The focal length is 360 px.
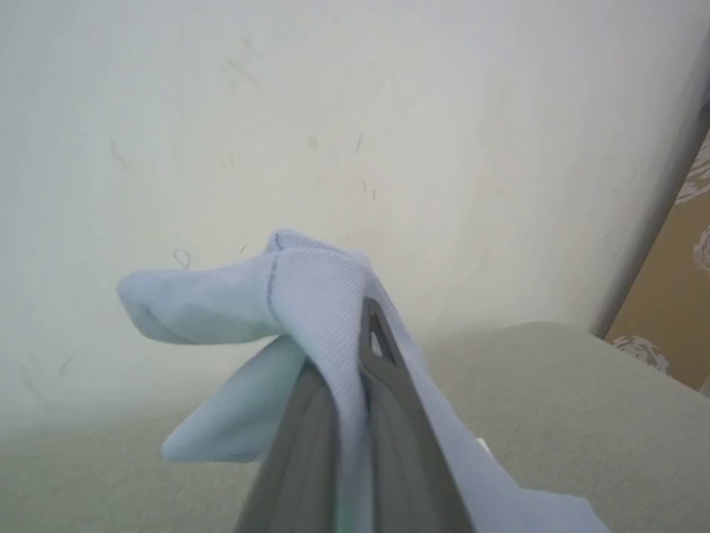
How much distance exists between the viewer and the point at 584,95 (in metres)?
0.606

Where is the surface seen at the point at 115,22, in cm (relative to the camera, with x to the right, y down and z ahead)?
(-21.0, -21.4, 31.3)

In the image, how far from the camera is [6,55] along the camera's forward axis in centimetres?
29.0

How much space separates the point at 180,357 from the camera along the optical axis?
478 millimetres

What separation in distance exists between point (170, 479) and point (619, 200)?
947mm

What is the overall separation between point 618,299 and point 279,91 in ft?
3.490

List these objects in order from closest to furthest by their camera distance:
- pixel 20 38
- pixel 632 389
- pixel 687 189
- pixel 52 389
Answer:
pixel 20 38, pixel 52 389, pixel 632 389, pixel 687 189

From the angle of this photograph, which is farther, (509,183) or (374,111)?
(509,183)

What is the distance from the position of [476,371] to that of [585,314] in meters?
0.644

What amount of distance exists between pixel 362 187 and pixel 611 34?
1.683 ft

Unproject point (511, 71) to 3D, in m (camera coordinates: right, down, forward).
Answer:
(0.227, -0.284, 0.517)

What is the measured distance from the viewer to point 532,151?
603 millimetres

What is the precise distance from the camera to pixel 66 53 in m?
0.307

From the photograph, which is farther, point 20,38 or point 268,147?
point 268,147

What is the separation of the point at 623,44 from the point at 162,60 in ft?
2.359

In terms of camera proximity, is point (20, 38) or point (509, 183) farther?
point (509, 183)

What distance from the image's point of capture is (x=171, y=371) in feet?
1.586

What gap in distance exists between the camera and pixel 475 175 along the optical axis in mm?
568

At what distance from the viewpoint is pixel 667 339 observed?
0.823m

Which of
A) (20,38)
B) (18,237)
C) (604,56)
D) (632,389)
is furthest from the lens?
(604,56)

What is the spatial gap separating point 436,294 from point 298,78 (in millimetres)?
411

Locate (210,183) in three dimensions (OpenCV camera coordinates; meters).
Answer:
(-0.159, -0.091, 0.404)

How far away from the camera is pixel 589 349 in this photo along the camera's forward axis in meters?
0.596
